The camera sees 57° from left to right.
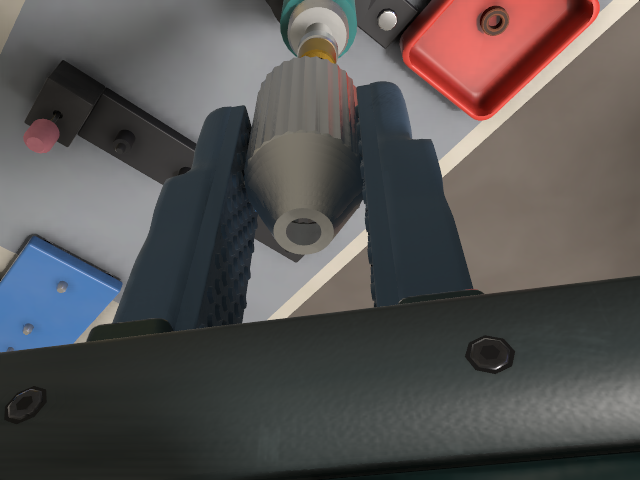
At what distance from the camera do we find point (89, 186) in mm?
355

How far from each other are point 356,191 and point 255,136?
0.027 meters

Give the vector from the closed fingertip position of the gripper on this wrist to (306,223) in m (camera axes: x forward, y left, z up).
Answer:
(-0.012, 0.000, -0.024)

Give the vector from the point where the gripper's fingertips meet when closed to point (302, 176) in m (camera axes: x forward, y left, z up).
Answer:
(-0.032, 0.000, -0.015)

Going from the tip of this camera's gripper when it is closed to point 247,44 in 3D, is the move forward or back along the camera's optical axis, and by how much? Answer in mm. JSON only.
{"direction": "forward", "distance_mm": 149}

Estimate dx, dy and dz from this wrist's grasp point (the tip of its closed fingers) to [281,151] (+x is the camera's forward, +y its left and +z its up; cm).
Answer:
(-2.9, 0.5, -1.0)

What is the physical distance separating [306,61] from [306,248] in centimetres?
5.3

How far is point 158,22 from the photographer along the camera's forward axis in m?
0.292

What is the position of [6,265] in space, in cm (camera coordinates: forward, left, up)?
(39.7, 20.9, -1.7)

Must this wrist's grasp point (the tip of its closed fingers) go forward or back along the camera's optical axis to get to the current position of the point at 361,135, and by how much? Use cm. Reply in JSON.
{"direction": "back", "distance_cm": 2.6}

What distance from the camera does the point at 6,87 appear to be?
1.033 feet

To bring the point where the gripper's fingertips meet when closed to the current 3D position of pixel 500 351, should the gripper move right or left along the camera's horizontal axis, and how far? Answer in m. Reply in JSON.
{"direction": "right", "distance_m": 0.021}

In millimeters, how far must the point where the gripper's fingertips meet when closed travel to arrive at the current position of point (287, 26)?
75

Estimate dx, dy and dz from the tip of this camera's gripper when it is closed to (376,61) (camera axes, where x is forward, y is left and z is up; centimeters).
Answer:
(15.4, -3.2, 6.3)

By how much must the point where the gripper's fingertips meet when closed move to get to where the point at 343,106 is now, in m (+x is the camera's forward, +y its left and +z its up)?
(-0.013, -0.009, 0.003)

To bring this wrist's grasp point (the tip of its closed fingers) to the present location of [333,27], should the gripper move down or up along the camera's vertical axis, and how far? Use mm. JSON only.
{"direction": "up", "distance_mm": 44}

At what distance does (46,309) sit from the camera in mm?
405

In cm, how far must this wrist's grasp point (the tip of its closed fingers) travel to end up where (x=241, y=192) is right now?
3.3

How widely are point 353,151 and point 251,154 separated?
2.2 cm

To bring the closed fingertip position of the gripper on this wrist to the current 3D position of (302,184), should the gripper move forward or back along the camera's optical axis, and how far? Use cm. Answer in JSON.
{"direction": "back", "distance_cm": 3.3}
